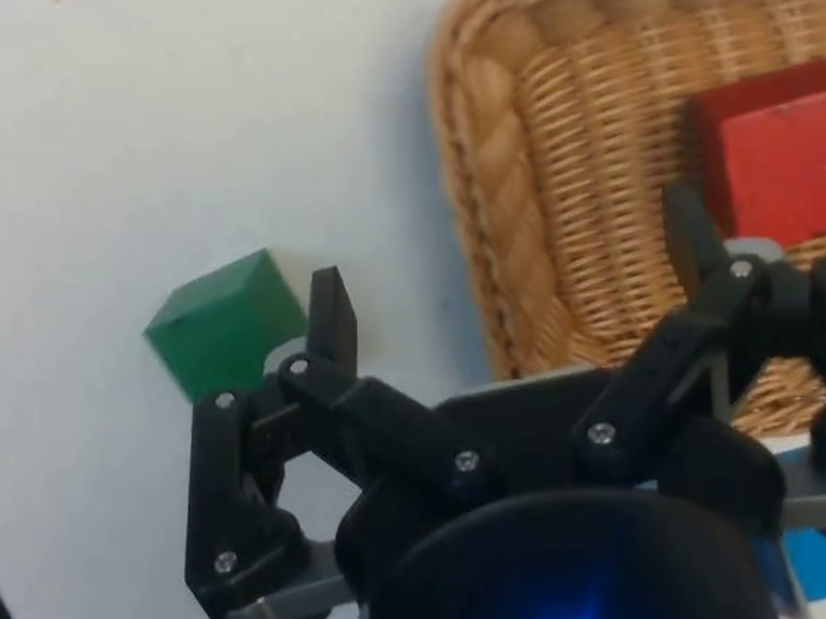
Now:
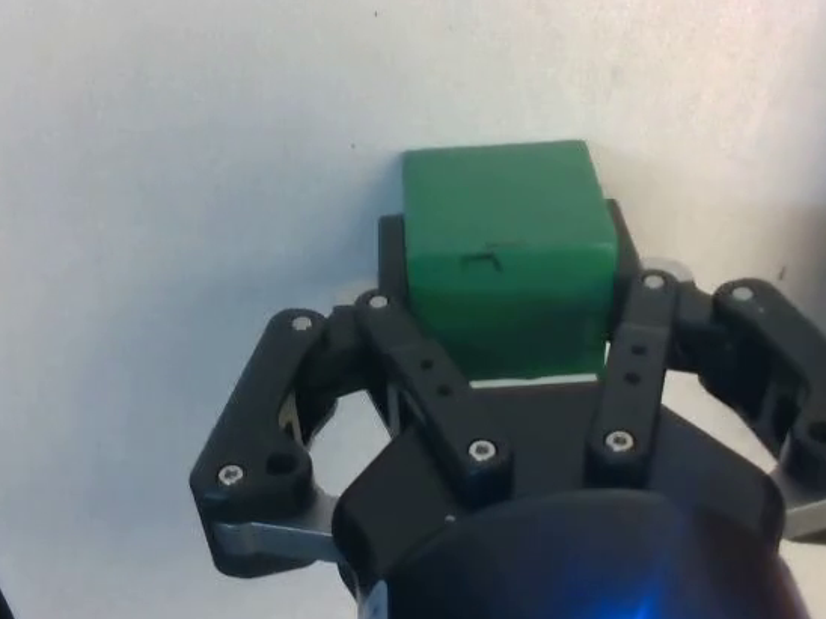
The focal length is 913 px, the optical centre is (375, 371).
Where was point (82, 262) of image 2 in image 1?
[26, 383]
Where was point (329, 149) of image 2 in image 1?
[141, 280]
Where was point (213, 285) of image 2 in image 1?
[104, 383]
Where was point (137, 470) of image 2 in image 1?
[99, 537]
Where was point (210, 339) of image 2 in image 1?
[114, 423]
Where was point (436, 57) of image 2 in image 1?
[178, 214]
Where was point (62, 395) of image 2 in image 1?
[38, 484]
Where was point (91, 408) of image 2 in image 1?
[57, 491]
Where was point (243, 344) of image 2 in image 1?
[135, 422]
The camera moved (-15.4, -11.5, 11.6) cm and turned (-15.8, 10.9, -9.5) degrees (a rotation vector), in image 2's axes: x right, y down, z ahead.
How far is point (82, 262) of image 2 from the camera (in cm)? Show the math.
In image 1: (26, 383)
Lens distortion: small
With the camera's turn undone = (26, 383) rotated by (15.8, -10.9, 9.5) degrees = (-189, 30)
Shift in x = -189 - 82 = -271 px
Pixels from centre = -189 - 375 = -564 px
Depth = (focal length * move right - pixels from centre * move ahead) / shift = (913 * (-15.4) - (-564) * 11.6) / (-271) = (-14060.2 - (-6542.4)) / (-271) = -7517.8 / (-271) = 27.7 cm
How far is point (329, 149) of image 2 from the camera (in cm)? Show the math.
In image 1: (141, 280)
Lens distortion: small
With the camera's turn undone = (141, 280) rotated by (15.8, -10.9, 9.5) degrees = (-39, -66)
Shift in x = -39 - 329 = -368 px
Pixels from centre = -39 - 375 = -414 px
Depth = (focal length * move right - pixels from centre * move ahead) / shift = (913 * (-15.4) - (-414) * 11.6) / (-368) = (-14060.2 - (-4802.4)) / (-368) = -9257.8 / (-368) = 25.2 cm
